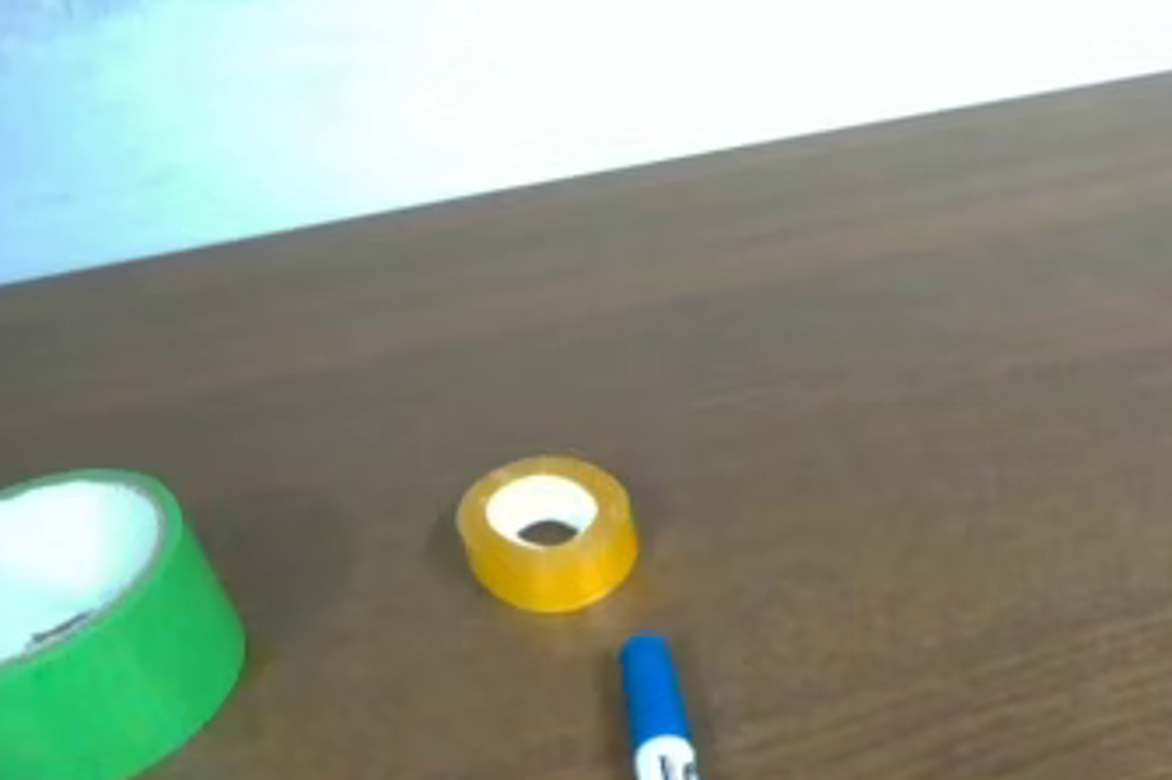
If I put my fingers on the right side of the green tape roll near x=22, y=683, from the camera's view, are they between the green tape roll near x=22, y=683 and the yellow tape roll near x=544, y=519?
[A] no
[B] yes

[B] yes

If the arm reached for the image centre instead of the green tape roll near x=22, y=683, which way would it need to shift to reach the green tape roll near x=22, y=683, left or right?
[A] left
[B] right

[A] left

